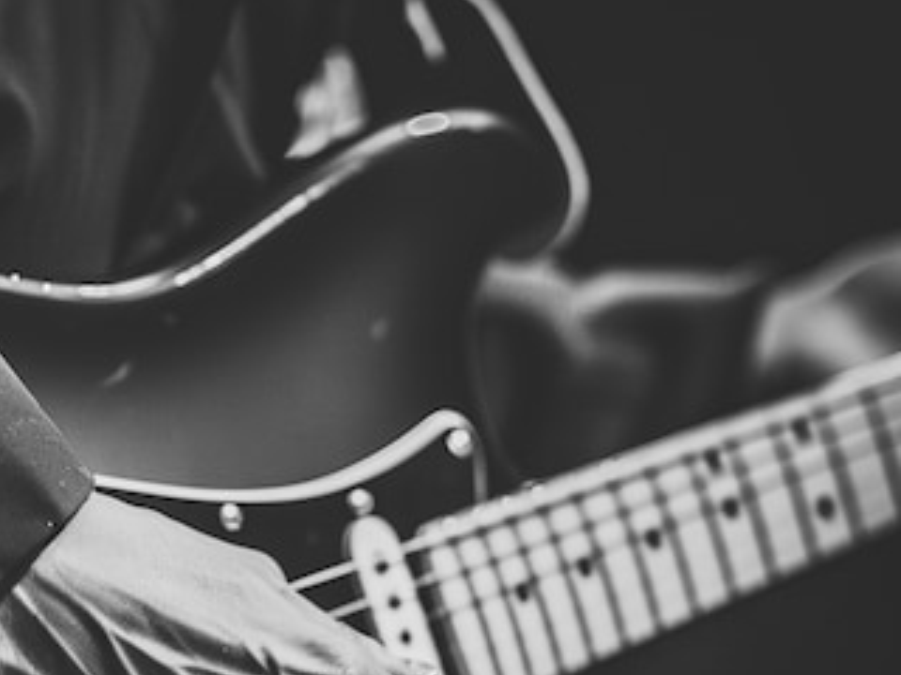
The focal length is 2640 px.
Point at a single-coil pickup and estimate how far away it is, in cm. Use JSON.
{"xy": [401, 611], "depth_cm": 73.8}
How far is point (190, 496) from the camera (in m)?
0.70
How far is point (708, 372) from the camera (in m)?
0.96
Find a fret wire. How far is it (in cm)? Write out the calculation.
Pixel: (567, 594)
Edge pixels: (544, 507), (581, 665)
Apparent size = √((581 - 544)² + (665 - 507)²) = 162 px
True size ≈ 4.7 cm
Depth = focal length · true size / apparent size = 2640 · 4.7 / 162 = 76.6 cm
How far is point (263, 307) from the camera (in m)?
0.73
